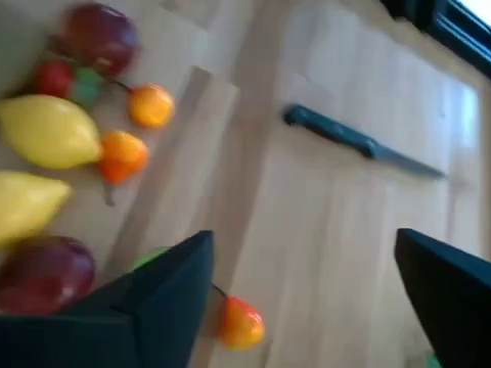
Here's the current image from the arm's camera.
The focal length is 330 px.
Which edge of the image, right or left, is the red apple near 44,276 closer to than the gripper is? left
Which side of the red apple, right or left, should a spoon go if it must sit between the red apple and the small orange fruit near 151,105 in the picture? right
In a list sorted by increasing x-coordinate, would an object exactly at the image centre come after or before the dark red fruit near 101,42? after
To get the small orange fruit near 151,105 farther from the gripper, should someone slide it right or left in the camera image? left
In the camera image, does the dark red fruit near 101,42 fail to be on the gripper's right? yes
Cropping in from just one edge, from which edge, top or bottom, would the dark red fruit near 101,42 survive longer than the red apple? bottom
